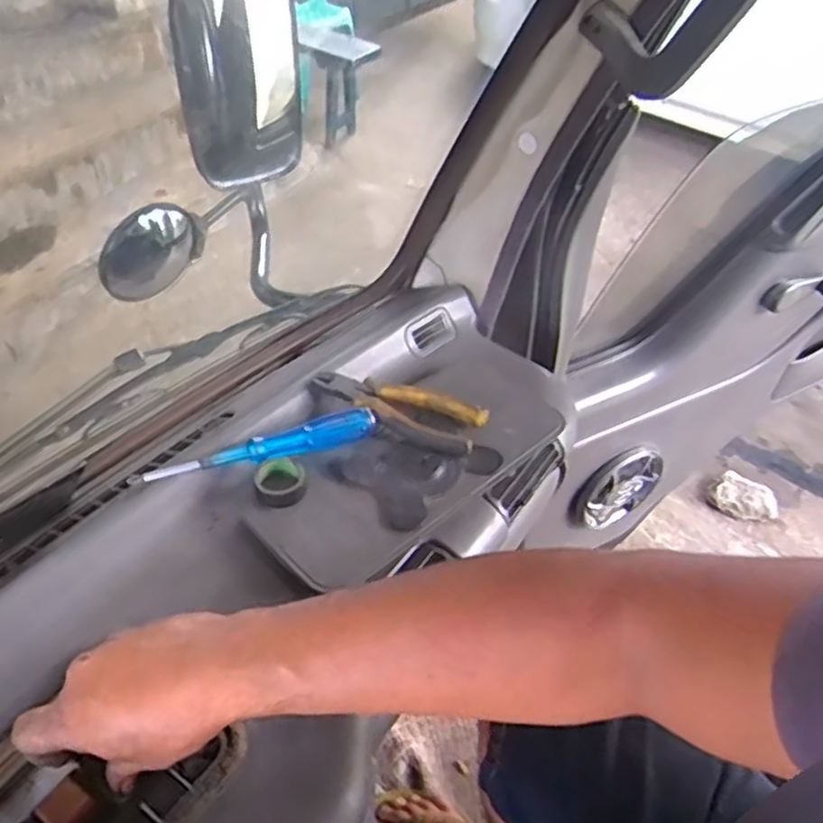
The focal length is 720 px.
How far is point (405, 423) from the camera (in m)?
0.62
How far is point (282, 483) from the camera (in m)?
0.57
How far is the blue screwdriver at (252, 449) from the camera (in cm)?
59.4
